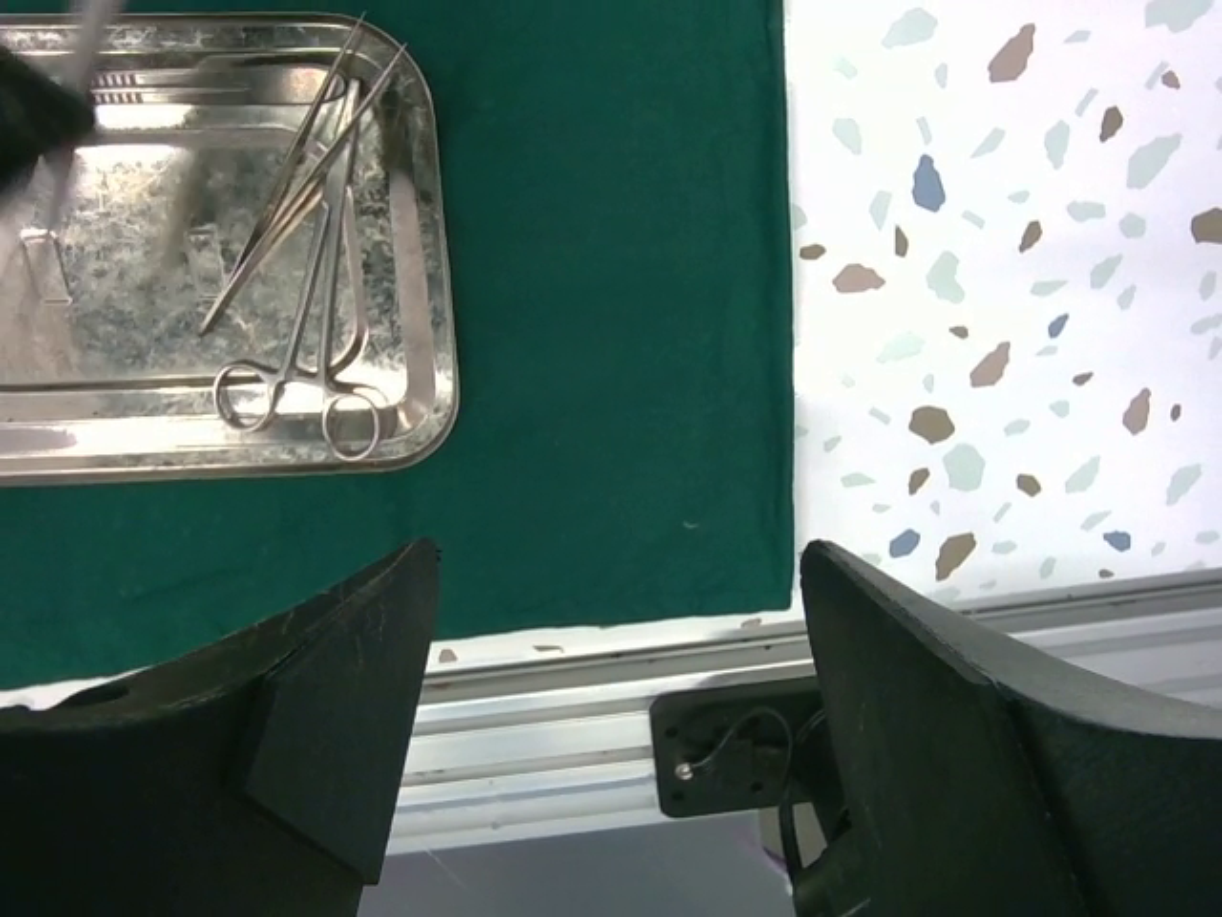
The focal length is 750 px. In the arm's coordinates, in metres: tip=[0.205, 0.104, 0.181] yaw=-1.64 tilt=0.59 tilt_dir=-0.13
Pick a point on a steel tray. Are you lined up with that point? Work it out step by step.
Steel tray: pixel (107, 371)
Going straight down, the gripper lands at: (607, 396)
Gap right in the picture ≈ -0.199 m
Gap up in the picture ≈ 0.013 m
Picture right, in the arm's axes = (cos(yaw), sin(yaw)) = (cos(-1.64), sin(-1.64)) = (-0.069, -0.998)
Picture up, in the arm's axes = (-sin(yaw), cos(yaw)) = (0.998, -0.069)
Move = gap right × picture right + gap up × picture up = -0.199 × (-0.069, -0.998) + 0.013 × (0.998, -0.069) = (0.027, 0.198) m
Goal = tip + move = (0.205, 0.104) + (0.027, 0.198) = (0.232, 0.302) m
Distance to move = √(0.027² + 0.198²) = 0.200 m
Lined up (within 0.02 m)? 0.200 ≥ 0.02, so no
